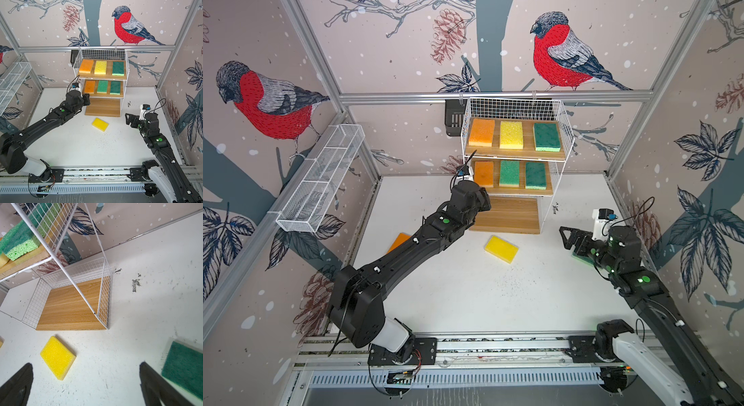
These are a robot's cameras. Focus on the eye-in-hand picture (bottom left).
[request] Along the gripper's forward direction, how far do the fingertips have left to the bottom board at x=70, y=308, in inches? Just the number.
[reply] 12.0
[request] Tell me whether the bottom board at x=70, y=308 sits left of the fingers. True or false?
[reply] true
